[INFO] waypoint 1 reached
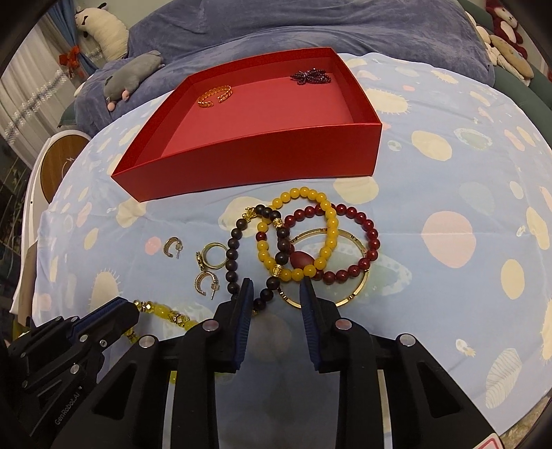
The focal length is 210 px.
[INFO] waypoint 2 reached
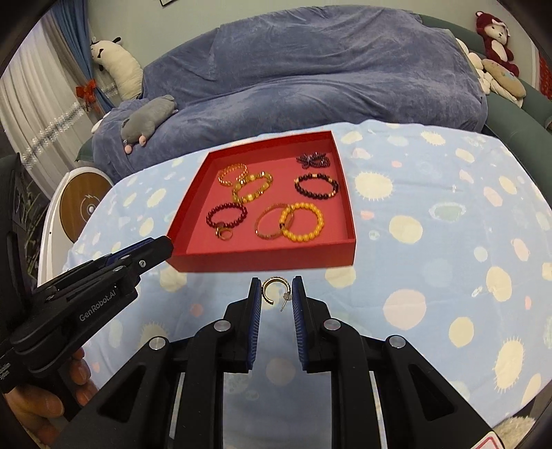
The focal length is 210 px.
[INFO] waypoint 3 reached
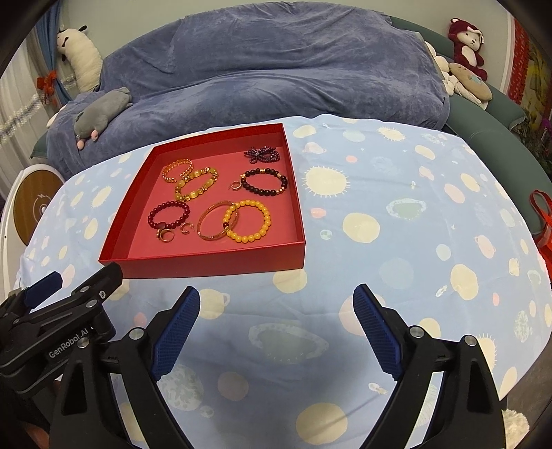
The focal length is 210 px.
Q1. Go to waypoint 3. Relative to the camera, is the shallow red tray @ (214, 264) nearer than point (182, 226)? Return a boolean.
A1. True

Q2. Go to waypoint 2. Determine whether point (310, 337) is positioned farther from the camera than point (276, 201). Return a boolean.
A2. False

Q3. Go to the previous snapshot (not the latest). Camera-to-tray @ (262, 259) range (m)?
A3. 0.23 m.

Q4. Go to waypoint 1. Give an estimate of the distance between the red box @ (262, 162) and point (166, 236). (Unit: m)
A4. 0.10 m.

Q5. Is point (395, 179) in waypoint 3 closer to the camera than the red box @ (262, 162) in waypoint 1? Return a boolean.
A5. False

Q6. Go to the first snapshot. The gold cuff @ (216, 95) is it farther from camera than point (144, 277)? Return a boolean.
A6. True

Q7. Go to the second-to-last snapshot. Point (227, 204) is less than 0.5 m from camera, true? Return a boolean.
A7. True

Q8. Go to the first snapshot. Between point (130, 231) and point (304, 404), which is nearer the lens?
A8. Point (304, 404).

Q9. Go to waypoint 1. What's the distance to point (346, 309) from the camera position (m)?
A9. 0.12 m.

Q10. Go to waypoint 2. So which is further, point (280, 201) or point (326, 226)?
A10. Point (280, 201).

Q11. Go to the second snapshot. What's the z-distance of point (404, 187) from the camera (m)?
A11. 0.28 m.

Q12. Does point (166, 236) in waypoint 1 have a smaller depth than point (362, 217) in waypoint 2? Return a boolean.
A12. True

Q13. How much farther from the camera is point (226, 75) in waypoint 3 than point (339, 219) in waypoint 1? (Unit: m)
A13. 0.75 m.

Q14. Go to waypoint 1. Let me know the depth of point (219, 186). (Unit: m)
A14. 0.18 m.

